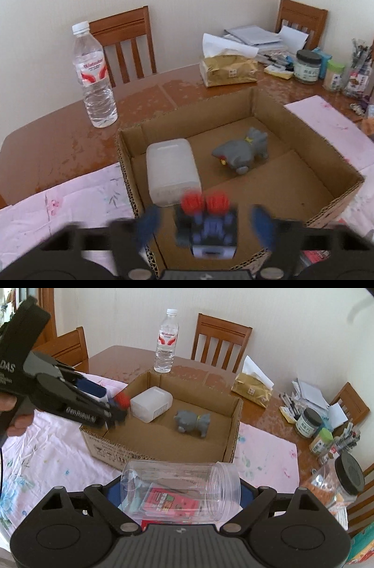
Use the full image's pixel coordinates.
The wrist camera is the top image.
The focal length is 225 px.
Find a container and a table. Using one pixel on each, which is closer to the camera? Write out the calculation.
Container: pixel (172, 173), depth ≈ 26.5 cm
Table: pixel (58, 146), depth ≈ 40.3 cm
Depths: 26.5 < 40.3
Answer: container
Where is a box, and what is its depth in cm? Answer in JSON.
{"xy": [323, 146], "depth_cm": 27.3}
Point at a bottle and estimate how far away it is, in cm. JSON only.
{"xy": [96, 73], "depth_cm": 35.8}
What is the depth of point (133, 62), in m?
1.080
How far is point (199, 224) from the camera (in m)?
0.126
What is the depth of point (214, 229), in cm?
12.4
